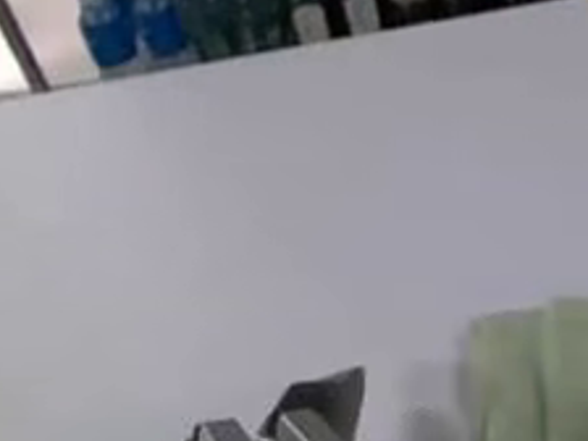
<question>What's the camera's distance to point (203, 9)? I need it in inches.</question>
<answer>49.7 inches.</answer>
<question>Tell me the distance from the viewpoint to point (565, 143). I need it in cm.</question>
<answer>31.1 centimeters.</answer>
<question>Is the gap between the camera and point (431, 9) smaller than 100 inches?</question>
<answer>Yes.</answer>
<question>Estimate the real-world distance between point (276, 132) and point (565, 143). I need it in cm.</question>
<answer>12.4 centimeters.</answer>
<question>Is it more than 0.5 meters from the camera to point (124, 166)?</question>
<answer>No.</answer>
